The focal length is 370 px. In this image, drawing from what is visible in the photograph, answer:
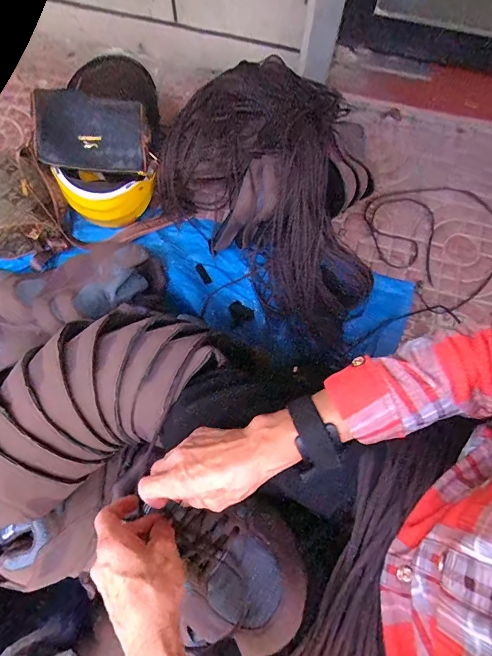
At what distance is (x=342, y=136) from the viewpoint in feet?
2.775

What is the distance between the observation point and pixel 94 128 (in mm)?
756

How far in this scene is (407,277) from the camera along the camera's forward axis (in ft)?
2.915

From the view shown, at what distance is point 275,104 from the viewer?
823mm

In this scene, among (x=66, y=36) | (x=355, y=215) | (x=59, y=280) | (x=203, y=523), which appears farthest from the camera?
(x=66, y=36)

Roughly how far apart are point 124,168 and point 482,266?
0.876 m

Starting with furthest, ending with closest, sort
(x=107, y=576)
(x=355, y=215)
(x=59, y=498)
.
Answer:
(x=355, y=215) → (x=59, y=498) → (x=107, y=576)

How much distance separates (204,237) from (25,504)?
0.665 metres

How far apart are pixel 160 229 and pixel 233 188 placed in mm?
200

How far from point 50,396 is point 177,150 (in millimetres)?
616

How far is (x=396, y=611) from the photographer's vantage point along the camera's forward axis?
0.302 m

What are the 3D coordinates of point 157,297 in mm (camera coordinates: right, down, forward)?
(-182, -63, 762)

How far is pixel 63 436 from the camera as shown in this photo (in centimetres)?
40.9

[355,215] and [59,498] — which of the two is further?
[355,215]

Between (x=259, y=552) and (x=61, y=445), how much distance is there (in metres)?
0.239

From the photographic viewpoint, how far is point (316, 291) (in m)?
0.813

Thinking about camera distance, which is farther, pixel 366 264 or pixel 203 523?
pixel 366 264

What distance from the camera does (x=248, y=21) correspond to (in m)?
0.926

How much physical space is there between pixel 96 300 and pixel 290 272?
0.406 metres

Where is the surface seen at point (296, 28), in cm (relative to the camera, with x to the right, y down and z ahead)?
(12.3, -72.6, 89.6)

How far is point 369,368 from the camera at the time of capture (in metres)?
0.313

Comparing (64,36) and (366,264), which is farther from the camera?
(64,36)

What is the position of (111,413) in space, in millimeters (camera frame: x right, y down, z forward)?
(-156, 99, 427)
